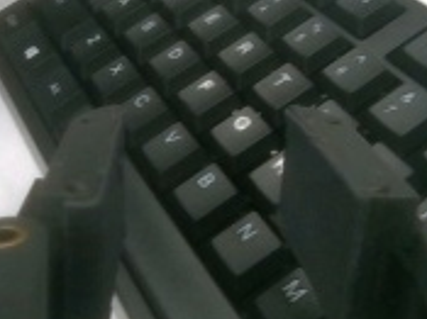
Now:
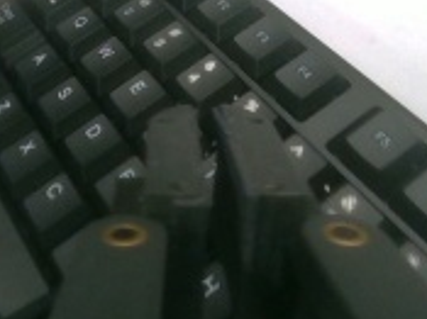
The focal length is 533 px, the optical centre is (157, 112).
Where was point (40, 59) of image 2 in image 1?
[124, 2]
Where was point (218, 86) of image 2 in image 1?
[285, 13]
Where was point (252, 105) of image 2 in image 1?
[317, 27]
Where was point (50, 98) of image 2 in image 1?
[135, 31]
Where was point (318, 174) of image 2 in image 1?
[378, 76]
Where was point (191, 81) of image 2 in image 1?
[261, 10]
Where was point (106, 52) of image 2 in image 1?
out of view
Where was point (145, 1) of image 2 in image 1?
out of view
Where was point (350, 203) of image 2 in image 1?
[408, 97]
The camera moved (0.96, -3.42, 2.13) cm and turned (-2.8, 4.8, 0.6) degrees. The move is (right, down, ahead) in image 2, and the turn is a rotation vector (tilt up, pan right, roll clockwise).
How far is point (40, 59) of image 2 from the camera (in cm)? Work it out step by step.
Same point in image 1: (124, 2)
Lens distortion: small
Corrected for the turn = (124, 2) rotated by (2.8, -4.8, -0.6) degrees = (77, -26)
Disparity in y = -26 - 59 = -85 px
Pixels from centre = -26 - 112 = -138 px
Depth = (focal length · move down - pixels from centre · move ahead) / disparity = (533 · (-3.42) - (-138) · 2.13) / (-85) = (-1822.86 - (-293.94)) / (-85) = -1528.92 / (-85) = 18.0 cm
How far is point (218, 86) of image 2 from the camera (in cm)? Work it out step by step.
Same point in image 1: (285, 13)
Lens distortion: small
Corrected for the turn = (285, 13) rotated by (2.8, -4.8, -0.6) degrees = (238, -13)
Disparity in y = -13 - 86 = -99 px
Pixels from centre = -13 - 112 = -125 px
Depth = (focal length · move down - pixels from centre · move ahead) / disparity = (533 · (-3.42) - (-125) · 2.13) / (-99) = (-1822.86 - (-266.25)) / (-99) = -1556.61 / (-99) = 15.7 cm
